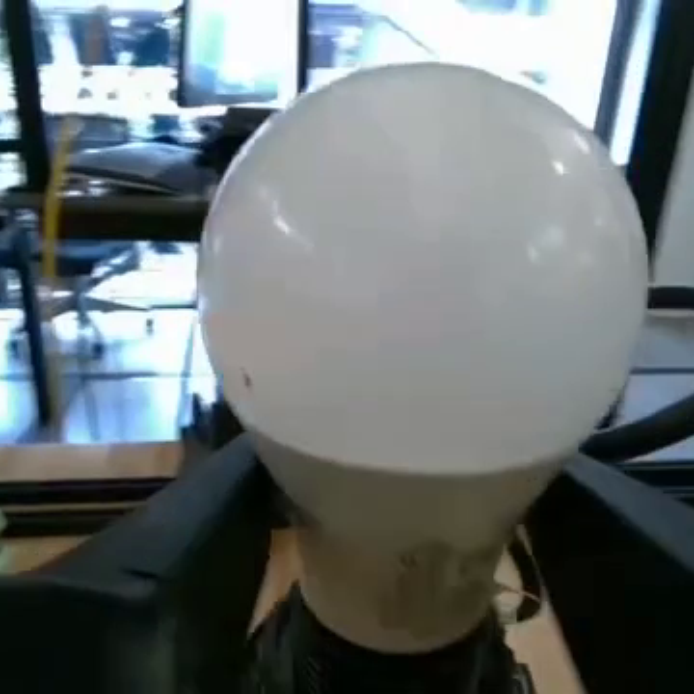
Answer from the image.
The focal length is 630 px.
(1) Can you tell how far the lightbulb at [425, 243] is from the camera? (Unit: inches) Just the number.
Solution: 2.7
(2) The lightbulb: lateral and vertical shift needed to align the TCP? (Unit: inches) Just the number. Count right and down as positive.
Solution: 0.1, -1.7
